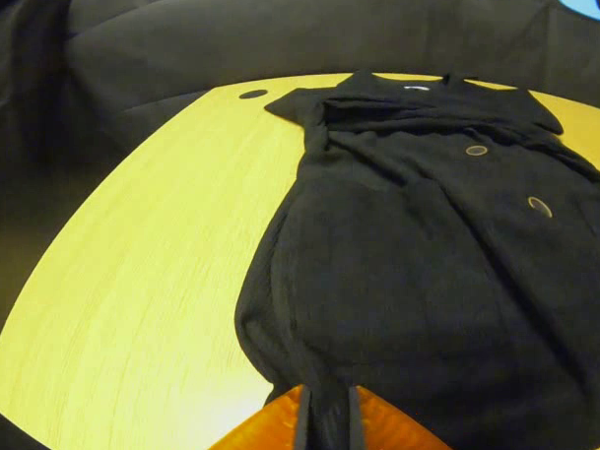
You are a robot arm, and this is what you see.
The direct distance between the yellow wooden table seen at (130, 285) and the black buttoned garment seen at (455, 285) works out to 22.1 centimetres.
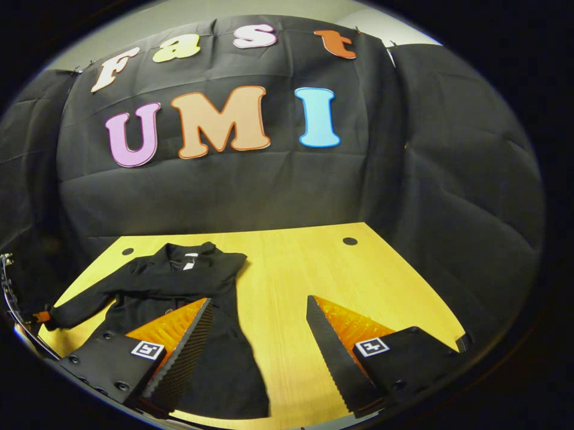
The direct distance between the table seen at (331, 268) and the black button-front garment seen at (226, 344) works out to 36.1 centimetres.
